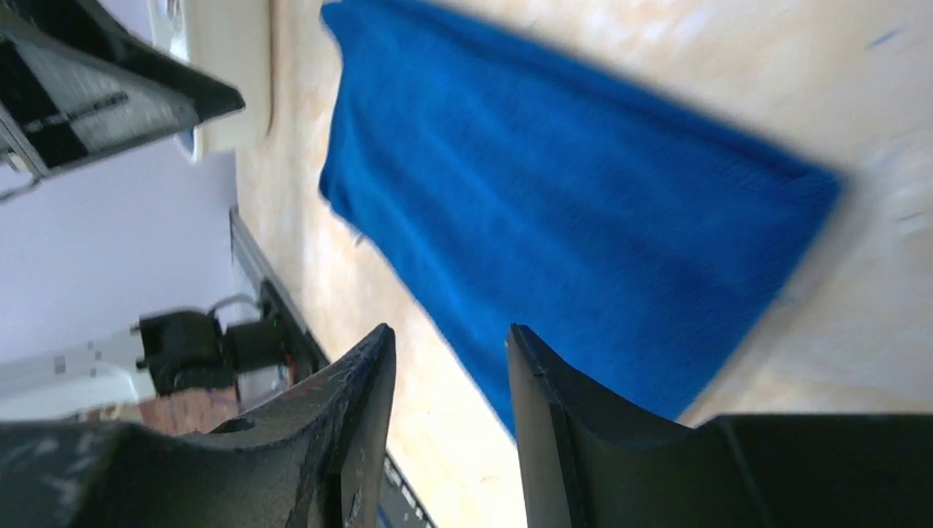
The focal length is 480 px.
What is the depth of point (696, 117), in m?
0.149
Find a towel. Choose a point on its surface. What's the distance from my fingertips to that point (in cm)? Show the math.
Where the fingertips would meet: pixel (454, 333), depth ≈ 14.9 cm
Towel: pixel (571, 211), depth ≈ 18.8 cm
Ahead = object depth - fingertip depth = 18.8 - 14.9 = 3.9 cm
Right of the fingertips ≈ 4.5 cm
Down from the fingertips ≈ -4.2 cm
Total distance = √(ahead² + right² + down²) = √(3.9² + 4.5² + (-4.2)²) = 7.3 cm
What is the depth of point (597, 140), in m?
0.174
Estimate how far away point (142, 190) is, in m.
0.699
